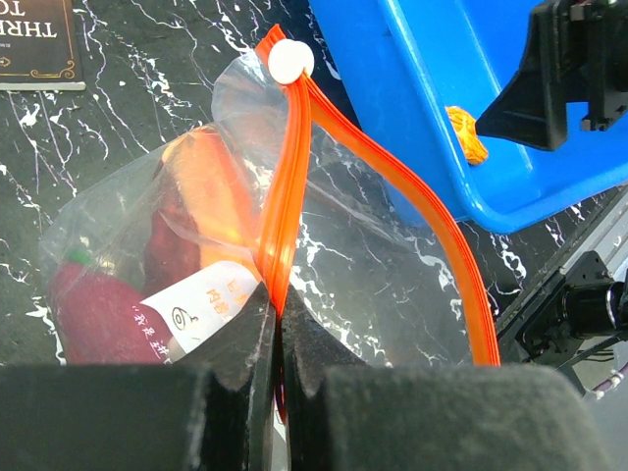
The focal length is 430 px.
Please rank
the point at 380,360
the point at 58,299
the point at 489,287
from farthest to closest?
the point at 489,287, the point at 380,360, the point at 58,299

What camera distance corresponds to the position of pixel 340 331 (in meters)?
0.40

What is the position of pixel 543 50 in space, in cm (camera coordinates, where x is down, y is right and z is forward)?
(-12.1, 15.0, 28.7)

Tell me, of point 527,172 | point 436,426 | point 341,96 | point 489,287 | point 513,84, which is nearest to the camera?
point 436,426

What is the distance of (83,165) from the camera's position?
334mm

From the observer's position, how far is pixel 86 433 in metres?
0.03

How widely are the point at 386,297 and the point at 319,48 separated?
0.923 ft

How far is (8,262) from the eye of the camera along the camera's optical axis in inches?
11.59

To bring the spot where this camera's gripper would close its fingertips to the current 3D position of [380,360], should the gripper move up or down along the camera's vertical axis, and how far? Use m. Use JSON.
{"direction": "down", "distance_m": 0.102}

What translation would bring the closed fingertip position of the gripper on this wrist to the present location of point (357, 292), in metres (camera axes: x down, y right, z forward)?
(0.036, 0.055, 0.274)

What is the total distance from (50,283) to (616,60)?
0.42 m

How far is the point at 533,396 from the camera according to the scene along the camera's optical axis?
34 mm

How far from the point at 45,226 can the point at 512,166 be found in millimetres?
532

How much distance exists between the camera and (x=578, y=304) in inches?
20.35

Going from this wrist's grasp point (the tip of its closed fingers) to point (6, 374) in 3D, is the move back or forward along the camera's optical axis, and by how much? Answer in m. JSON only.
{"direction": "back", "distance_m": 0.116}

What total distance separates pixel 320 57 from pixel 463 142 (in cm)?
19.2

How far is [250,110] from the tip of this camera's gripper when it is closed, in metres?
0.09

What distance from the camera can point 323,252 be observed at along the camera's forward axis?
41.5cm

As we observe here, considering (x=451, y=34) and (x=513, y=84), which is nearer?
(x=513, y=84)

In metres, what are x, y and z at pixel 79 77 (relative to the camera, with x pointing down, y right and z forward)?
(-0.133, -0.196, 0.340)

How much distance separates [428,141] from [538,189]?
0.828 ft

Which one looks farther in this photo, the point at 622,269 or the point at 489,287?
the point at 622,269

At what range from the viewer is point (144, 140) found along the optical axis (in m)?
0.36

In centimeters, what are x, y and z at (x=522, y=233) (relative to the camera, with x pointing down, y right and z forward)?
(-0.3, 26.1, 55.1)

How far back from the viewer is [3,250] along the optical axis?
11.59 inches

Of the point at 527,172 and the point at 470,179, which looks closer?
the point at 470,179

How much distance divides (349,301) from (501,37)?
41.5cm
